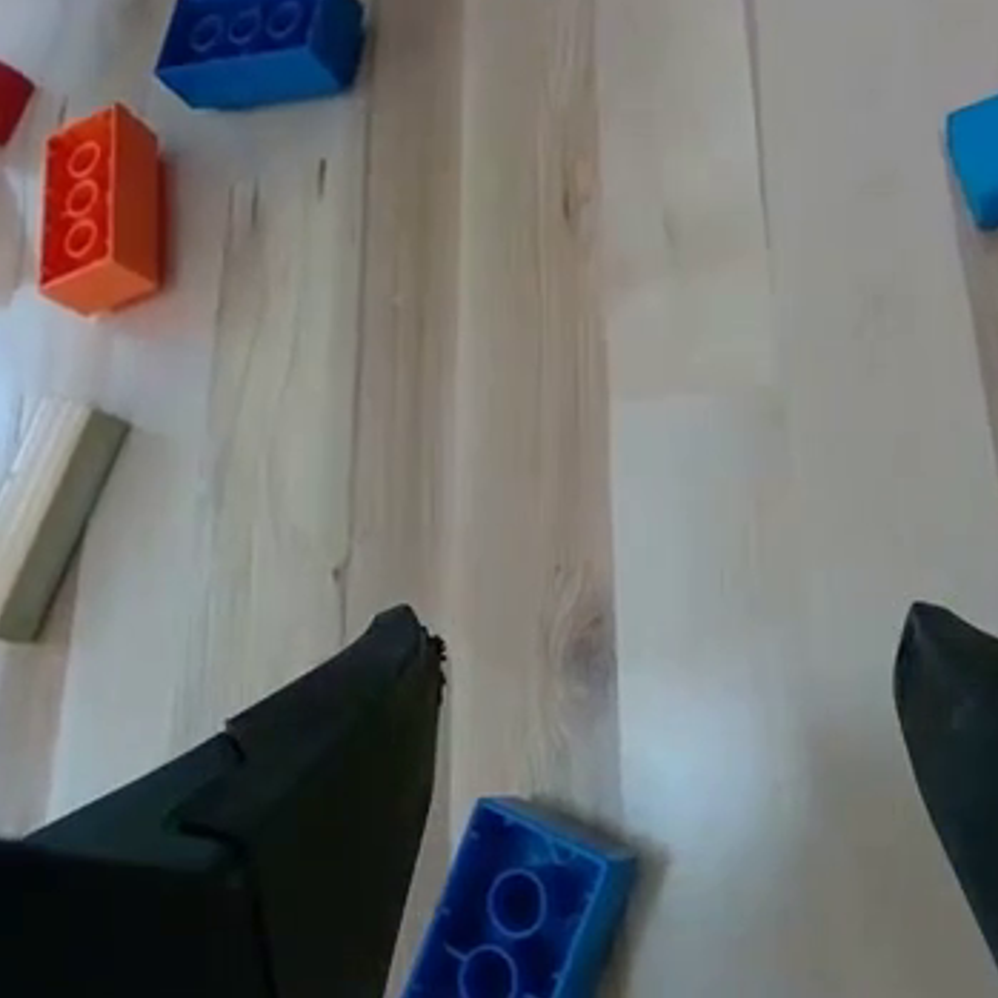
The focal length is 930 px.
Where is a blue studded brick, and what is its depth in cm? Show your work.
Location: (507, 905)
Opposite edges: (445, 893), (608, 955)
Span in pixels = √((608 - 445)² + (955 - 893)²) = 174 px
Real span ≈ 3.6 cm
Distance = focal length · real span / span in pixels = 930 · 3.6 / 174 = 19.2 cm
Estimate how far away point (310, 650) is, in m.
0.247
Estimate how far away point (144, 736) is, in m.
0.259
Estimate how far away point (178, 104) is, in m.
0.333
